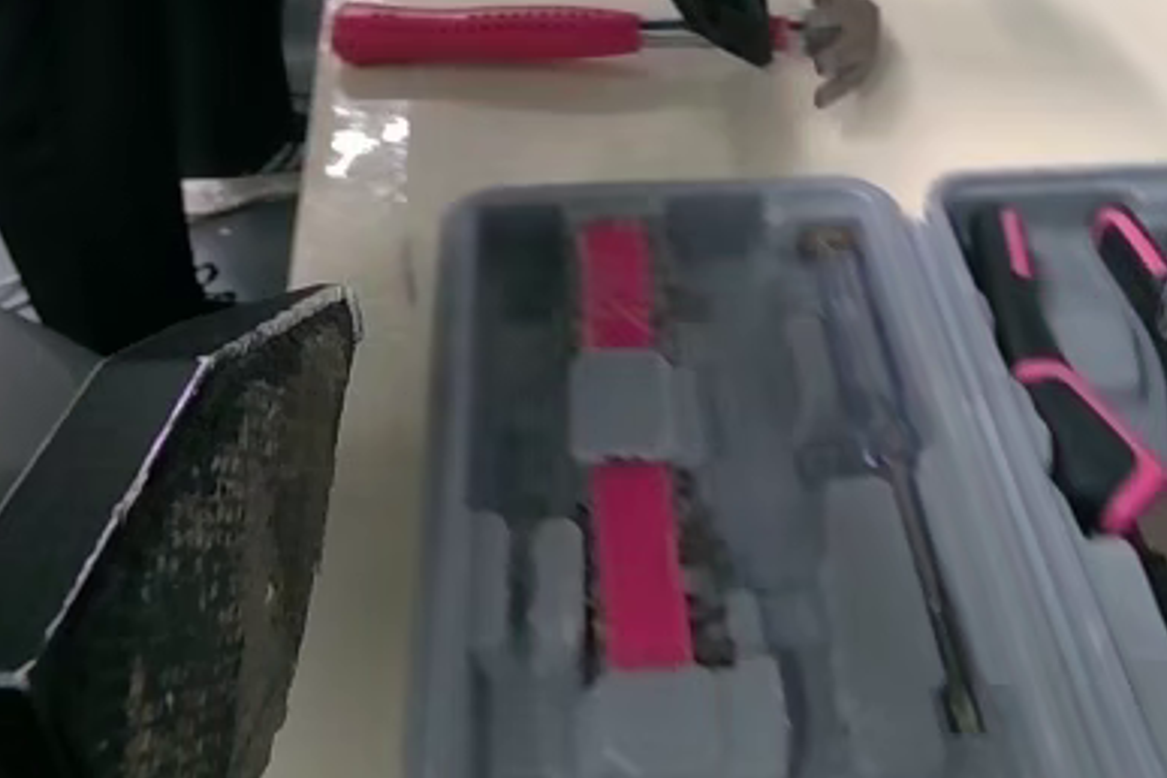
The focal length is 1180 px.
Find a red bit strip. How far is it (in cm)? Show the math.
Location: (631, 493)
Endpoints: (598, 570), (676, 562)
Size in the image = √((676 - 598)² + (570 - 562)²) = 78 px
Real size ≈ 1.5 cm
Distance from the camera = focal length × real size / size in the image = 1180 × 1.5 / 78 = 22.7 cm
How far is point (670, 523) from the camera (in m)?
0.239
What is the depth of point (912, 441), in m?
0.262
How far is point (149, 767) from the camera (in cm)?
6.3
